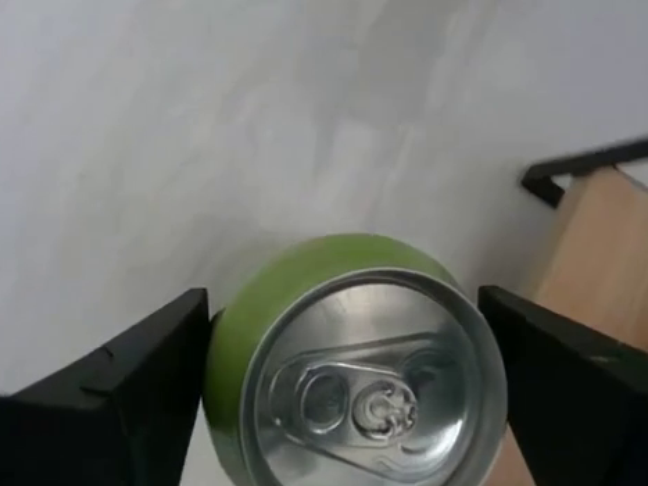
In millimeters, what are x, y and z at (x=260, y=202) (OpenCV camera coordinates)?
(-29, -19, 204)

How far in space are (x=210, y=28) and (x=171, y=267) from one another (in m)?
0.108

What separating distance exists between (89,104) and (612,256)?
0.228 meters

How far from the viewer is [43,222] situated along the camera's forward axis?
0.184 meters

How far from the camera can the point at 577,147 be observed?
0.782 feet

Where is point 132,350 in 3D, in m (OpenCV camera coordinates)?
(-0.032, 0.018, 0.073)

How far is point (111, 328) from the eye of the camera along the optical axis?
0.623ft

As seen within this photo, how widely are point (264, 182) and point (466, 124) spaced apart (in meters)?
0.105

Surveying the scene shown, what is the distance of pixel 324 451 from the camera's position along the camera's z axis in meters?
0.089

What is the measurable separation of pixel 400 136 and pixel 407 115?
1.1 cm

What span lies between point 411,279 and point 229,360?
40mm

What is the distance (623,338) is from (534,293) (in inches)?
1.74

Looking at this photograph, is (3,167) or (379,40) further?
(379,40)

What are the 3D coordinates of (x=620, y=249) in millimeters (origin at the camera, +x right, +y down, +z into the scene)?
(122, 3, 188)

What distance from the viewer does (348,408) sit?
89mm

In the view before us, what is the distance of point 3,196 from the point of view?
0.590 feet

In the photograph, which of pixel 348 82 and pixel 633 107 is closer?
pixel 348 82

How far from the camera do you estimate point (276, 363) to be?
86 millimetres

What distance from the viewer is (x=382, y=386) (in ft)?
0.298

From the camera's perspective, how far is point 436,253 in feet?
0.730

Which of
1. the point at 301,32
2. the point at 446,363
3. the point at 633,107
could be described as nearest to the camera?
the point at 446,363

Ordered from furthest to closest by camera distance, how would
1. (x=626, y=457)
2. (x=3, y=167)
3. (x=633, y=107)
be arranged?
(x=633, y=107), (x=3, y=167), (x=626, y=457)

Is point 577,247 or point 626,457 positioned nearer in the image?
point 626,457
